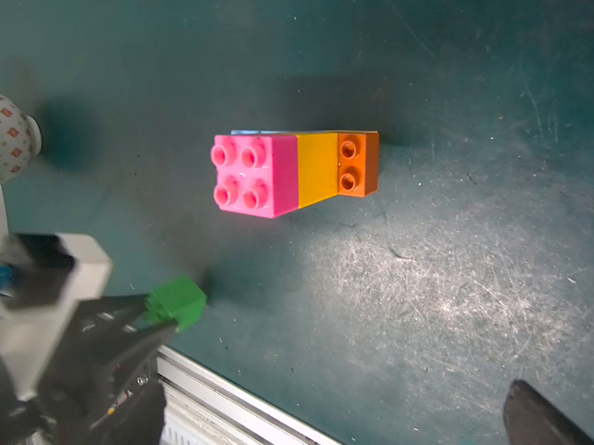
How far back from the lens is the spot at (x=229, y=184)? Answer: 0.155 metres
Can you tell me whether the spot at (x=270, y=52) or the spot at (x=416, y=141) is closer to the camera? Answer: the spot at (x=416, y=141)
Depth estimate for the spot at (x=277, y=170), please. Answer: 0.147 metres
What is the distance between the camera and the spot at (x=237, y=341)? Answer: 0.356 metres
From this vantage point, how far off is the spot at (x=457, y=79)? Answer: 0.199 metres
